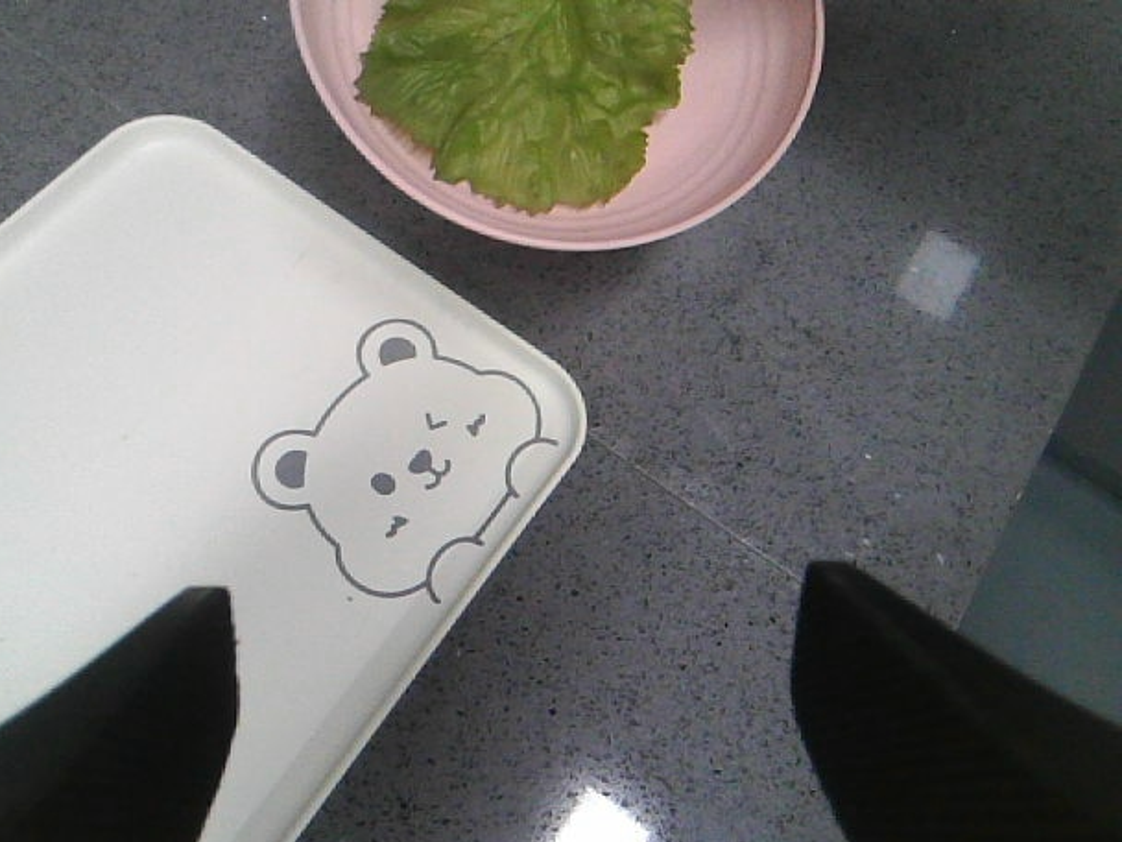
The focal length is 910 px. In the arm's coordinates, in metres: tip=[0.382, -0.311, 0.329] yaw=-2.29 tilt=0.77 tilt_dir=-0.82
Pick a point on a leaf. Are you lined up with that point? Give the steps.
Leaf: at (532, 84)
Spot straight below the gripper: (429, 726)
Offset right in the image ~ 0.034 m
Offset up in the image ~ 0.261 m
Image right, in the arm's axes = (cos(yaw), sin(yaw)) = (cos(-2.29), sin(-2.29)) = (-0.659, -0.752)
Image up, in the arm's axes = (-sin(yaw), cos(yaw)) = (0.752, -0.659)
Move = offset right * image right + offset up * image up = 0.034 * (-0.659, -0.752) + 0.261 * (0.752, -0.659) = (0.174, -0.198) m
New position = tip + move = (0.382, -0.311) + (0.174, -0.198) = (0.556, -0.509) m
Length of the move = sqrt(0.174**2 + (-0.198)**2) = 0.264 m
Lined up (within 0.02 m)? 0.264 >= 0.02, so no
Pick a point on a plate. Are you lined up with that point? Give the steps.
Plate: at (716, 167)
Spot straight below the gripper: (429, 726)
Offset right in the image ~ 0.122 m
Offset up in the image ~ 0.240 m
Image right, in the arm's axes = (cos(yaw), sin(yaw)) = (cos(-2.29), sin(-2.29)) = (-0.659, -0.752)
Image up, in the arm's axes = (-sin(yaw), cos(yaw)) = (0.752, -0.659)
Move = offset right * image right + offset up * image up = 0.122 * (-0.659, -0.752) + 0.240 * (0.752, -0.659) = (0.100, -0.250) m
New position = tip + move = (0.382, -0.311) + (0.100, -0.250) = (0.482, -0.561) m
Length of the move = sqrt(0.100**2 + (-0.250)**2) = 0.269 m
Lined up (within 0.02 m)? 0.269 >= 0.02, so no
